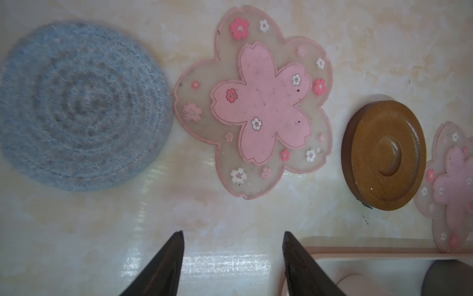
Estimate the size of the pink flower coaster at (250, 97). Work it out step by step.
True span ≈ 14.6 cm
Edges: (216, 35), (311, 171)
Span in the image = √((311 - 216)² + (171 - 35)²) = 166 px
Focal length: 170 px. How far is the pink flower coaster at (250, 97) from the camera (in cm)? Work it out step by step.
Depth = focal length × true span / span in the image = 170 × 14.6 / 166 = 15.0 cm
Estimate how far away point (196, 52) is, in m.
0.135
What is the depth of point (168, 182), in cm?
13.2
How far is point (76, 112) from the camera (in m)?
0.114
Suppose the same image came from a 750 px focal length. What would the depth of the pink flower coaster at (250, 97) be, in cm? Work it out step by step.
Depth = focal length × true span / span in the image = 750 × 14.6 / 166 = 66.0 cm
